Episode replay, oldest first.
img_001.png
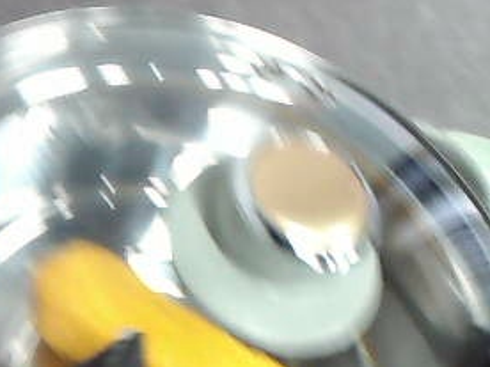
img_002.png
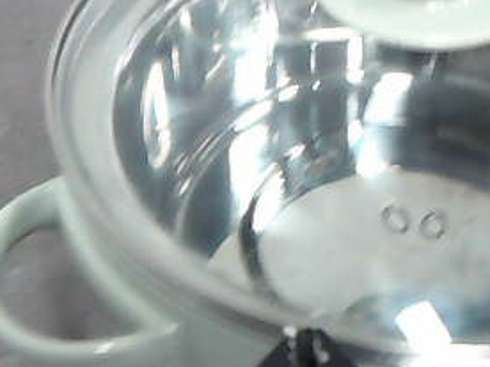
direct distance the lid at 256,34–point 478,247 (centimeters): 12.4
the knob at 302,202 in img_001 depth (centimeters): 23.0
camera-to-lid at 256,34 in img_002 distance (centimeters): 33.3
